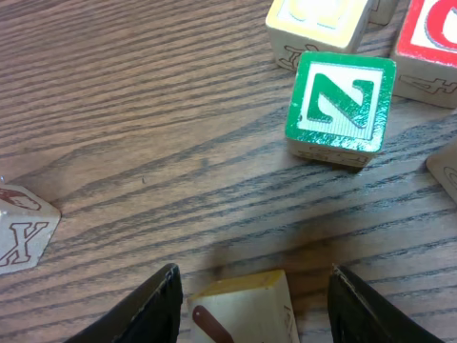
Query: Which way is the white-faced block seen at [5, 222] from the gripper, left or right? Return JSON.
Result: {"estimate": "left"}
Query: How far is the white-faced block seen at [5, 222] in front of your fingers, counting only the gripper's forward direction in cm? Return JSON.
Result: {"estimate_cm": 2.9}
Query: Side offset from my fingertips to the green-topped block seen at [344, 87] in cm? Return JSON. Positive means right.
Result: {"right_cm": 2.8}
Query: Please report the distance between the lens and the green-topped block seen at [344, 87]. Give it in cm. Return JSON.
Result: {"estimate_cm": 9.6}
